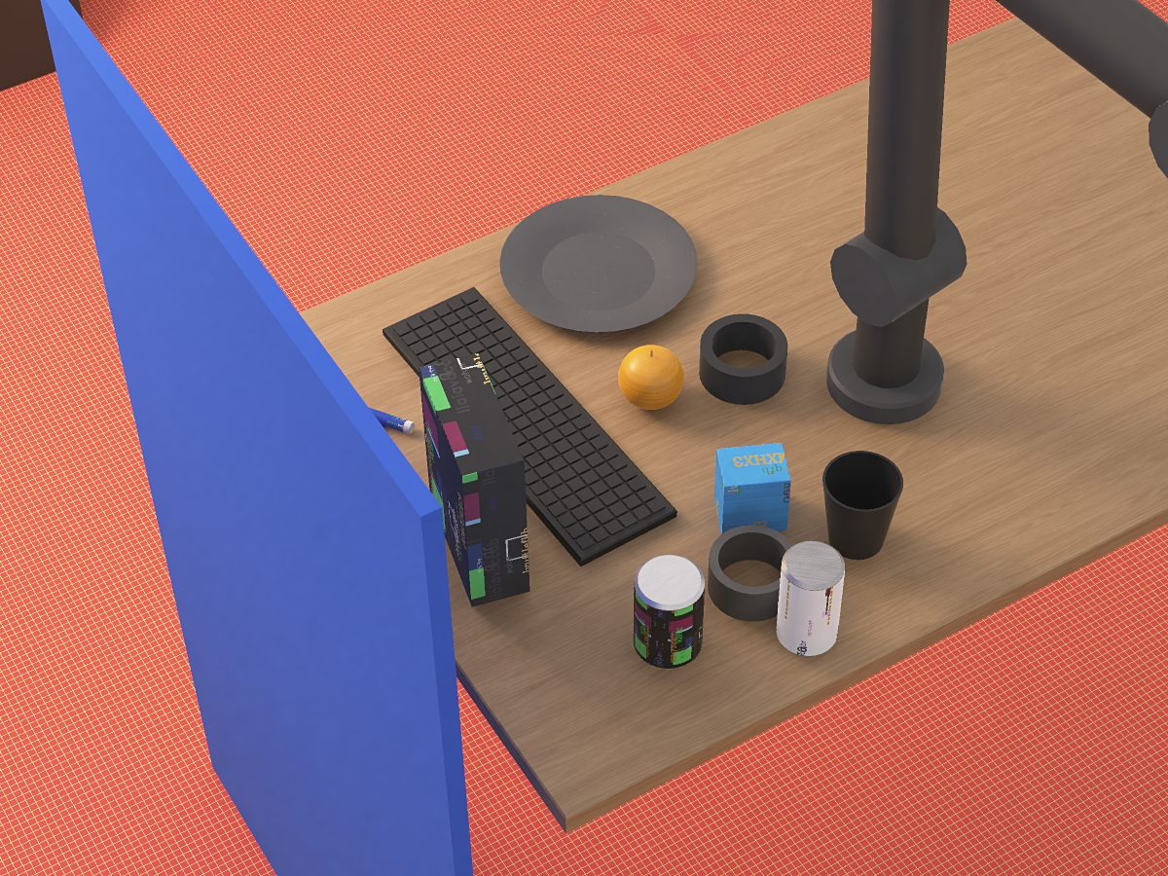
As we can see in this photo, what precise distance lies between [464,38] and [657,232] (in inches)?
66.88

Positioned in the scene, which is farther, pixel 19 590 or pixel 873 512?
pixel 19 590

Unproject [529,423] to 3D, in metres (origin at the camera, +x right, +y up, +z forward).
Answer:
(-0.064, 0.016, 2.748)

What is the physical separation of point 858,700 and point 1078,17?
1491 millimetres

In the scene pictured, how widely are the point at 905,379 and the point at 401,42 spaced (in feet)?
6.758

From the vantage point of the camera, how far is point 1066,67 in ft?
10.482

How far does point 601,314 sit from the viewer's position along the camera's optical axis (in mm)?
2879

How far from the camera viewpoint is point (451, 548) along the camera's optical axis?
8.635 ft

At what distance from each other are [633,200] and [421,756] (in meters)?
0.973

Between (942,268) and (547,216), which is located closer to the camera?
(942,268)

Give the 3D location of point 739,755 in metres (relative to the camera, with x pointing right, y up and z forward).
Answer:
(0.225, -0.461, 3.445)

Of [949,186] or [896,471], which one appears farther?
[949,186]

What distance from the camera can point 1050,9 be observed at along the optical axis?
88.71 inches

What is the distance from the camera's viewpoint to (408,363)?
2.833 m

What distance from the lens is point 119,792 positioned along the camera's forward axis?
3414mm

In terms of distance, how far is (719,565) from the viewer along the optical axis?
8.538 feet

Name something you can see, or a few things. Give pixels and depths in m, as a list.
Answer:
- cup [860, 501]: 2.650 m

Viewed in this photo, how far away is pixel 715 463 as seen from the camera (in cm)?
264.5
